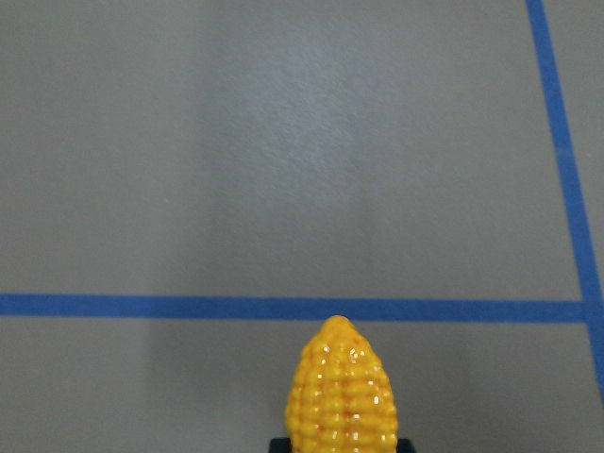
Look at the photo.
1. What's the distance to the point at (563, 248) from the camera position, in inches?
The depth is 8.1 inches.
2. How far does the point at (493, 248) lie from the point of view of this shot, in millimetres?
Close to 206 millimetres.
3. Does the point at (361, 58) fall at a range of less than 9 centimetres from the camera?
nope
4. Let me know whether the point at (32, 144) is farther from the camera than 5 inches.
yep
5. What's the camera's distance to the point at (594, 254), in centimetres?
Looks like 20.6 centimetres.
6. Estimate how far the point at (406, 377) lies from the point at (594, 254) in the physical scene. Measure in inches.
About 4.3 inches apart.
